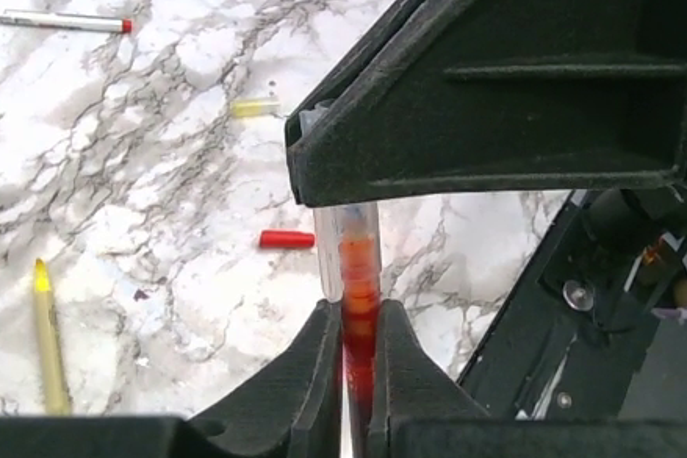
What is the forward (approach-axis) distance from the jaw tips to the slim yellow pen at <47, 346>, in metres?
0.101 meters
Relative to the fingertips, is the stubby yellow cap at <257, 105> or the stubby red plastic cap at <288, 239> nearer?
The stubby red plastic cap
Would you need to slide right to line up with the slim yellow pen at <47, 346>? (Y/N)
N
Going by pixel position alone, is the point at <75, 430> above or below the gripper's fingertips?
Below
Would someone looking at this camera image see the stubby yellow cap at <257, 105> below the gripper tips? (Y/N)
N
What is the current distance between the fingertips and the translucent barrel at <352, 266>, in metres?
0.017 meters
